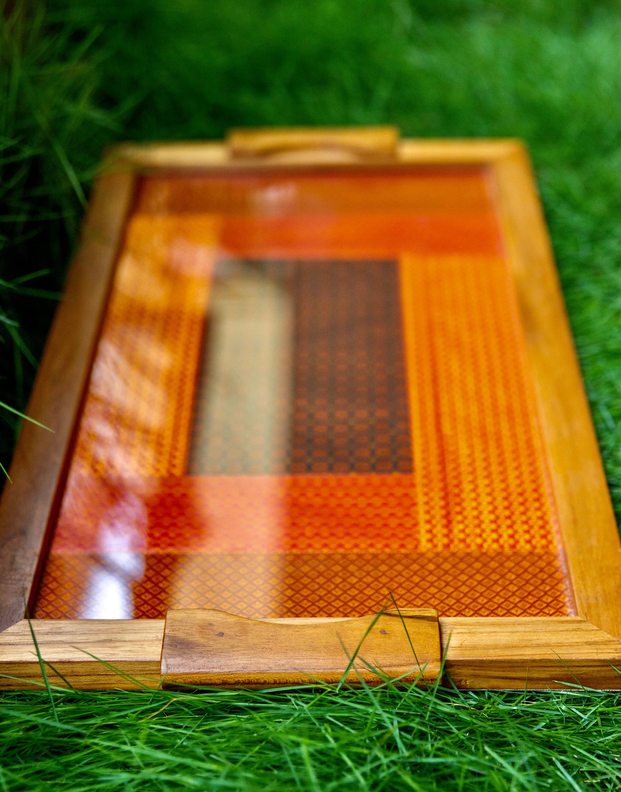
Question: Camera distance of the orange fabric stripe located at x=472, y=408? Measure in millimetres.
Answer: 568 millimetres.

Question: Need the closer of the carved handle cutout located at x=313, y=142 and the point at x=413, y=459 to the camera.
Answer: The point at x=413, y=459 is in front.

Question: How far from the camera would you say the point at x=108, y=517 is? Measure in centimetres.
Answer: That's 53.0 centimetres.

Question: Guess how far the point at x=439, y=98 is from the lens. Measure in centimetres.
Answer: The depth is 79.0 centimetres.

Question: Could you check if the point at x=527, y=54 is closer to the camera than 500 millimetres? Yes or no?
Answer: no

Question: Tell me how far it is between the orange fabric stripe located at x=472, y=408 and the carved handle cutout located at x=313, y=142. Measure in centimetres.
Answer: They're about 22.6 centimetres apart.

